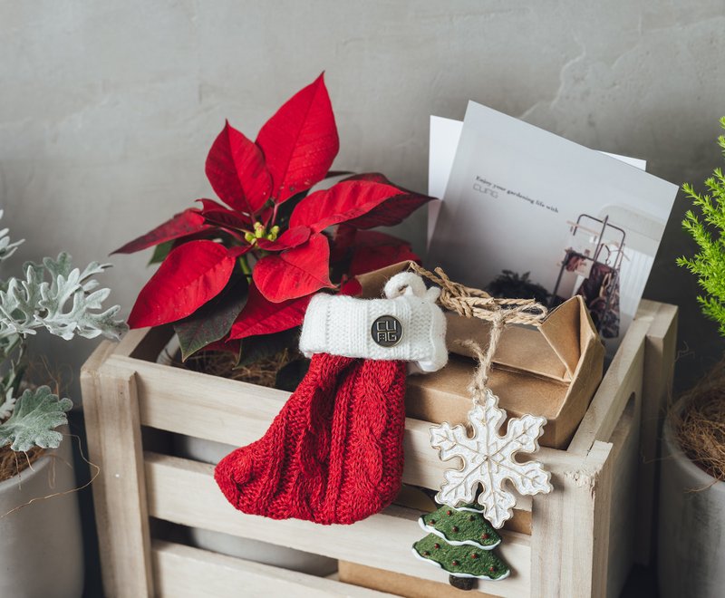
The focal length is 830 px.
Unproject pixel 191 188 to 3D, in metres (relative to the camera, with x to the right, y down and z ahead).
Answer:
(-0.22, -0.14, 1.05)

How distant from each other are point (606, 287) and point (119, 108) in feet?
2.01

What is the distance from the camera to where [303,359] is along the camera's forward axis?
0.84 m

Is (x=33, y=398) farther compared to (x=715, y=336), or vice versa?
(x=715, y=336)

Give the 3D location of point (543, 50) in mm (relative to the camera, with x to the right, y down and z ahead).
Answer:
(195, -268, 896)

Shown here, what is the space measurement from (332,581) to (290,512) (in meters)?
0.16

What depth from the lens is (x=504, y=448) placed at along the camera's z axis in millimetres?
665

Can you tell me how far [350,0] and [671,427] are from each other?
1.87ft

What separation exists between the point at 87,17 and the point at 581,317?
668mm

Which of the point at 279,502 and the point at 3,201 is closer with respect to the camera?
the point at 279,502

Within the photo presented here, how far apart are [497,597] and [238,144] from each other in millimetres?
504

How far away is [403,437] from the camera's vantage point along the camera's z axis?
0.72 metres

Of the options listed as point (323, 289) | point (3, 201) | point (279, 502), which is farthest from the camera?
point (3, 201)

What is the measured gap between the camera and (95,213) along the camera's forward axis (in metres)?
1.08

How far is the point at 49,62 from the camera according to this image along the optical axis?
1.00 metres

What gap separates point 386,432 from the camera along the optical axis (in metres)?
0.69

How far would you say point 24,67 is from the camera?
3.28 ft

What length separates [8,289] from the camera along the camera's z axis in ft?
2.49

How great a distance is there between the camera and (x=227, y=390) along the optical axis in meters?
0.77

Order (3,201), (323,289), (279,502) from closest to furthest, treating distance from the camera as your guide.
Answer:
(279,502), (323,289), (3,201)

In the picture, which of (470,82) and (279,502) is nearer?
(279,502)

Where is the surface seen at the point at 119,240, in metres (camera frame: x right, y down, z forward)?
(-0.32, -0.08, 1.09)

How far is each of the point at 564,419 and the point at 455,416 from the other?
92 mm
